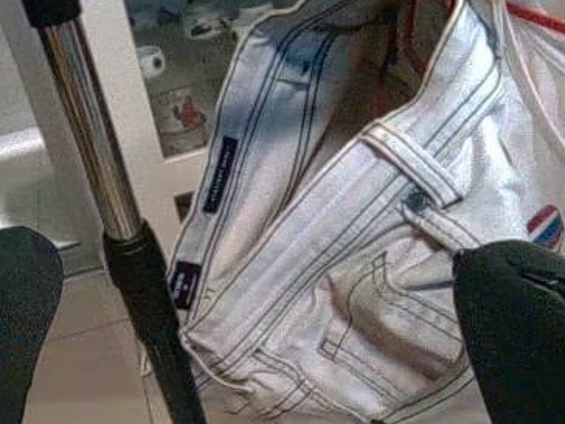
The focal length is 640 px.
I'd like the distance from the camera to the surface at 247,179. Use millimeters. About 456 mm.
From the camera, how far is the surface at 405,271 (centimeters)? About 27.6 cm.
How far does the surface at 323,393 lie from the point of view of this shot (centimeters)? About 30.8 cm.
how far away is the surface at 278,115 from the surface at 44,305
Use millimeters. About 376 mm.
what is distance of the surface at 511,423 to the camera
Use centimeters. About 9.0 cm.
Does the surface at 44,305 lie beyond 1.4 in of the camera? Yes.
